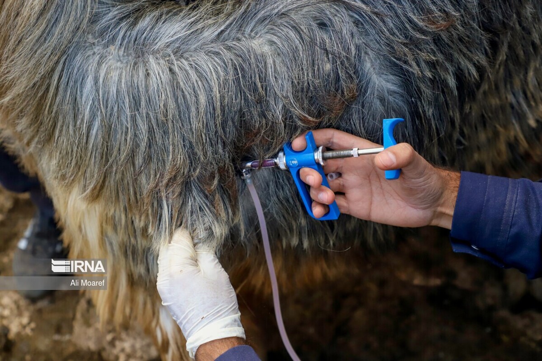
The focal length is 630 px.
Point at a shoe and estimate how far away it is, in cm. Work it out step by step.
Position in the image: (37, 251)
Edge pixels: (26, 298), (46, 219)
Size in pixels = √((46 − 26)² + (298 − 219)²) = 81 px
Real size ≈ 13.1 cm
Depth = focal length × real size ÷ size in pixels = 630 × 13.1 ÷ 81 = 101.9 cm
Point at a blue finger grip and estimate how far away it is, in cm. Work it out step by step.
Position in the image: (310, 163)
Edge pixels: (290, 143), (325, 220)
Size in pixels = √((325 − 290)² + (220 − 143)²) = 85 px
Real size ≈ 9.3 cm
Depth = focal length × real size ÷ size in pixels = 630 × 9.3 ÷ 85 = 68.9 cm
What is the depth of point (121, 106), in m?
0.687
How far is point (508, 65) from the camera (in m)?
0.807
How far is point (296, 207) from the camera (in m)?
0.779
